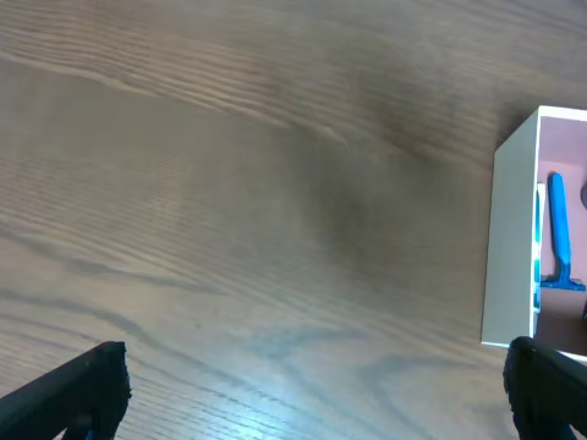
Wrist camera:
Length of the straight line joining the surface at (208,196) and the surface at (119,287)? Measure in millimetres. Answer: Approximately 124 mm.
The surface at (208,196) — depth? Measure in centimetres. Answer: It's 40.8 cm away.
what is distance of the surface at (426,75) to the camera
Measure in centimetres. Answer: 42.5 cm from the camera.
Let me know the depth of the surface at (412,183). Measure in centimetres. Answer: Estimated at 39.5 cm.
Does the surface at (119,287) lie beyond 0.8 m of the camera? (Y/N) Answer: N
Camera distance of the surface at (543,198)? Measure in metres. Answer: I'd estimate 0.375 m.
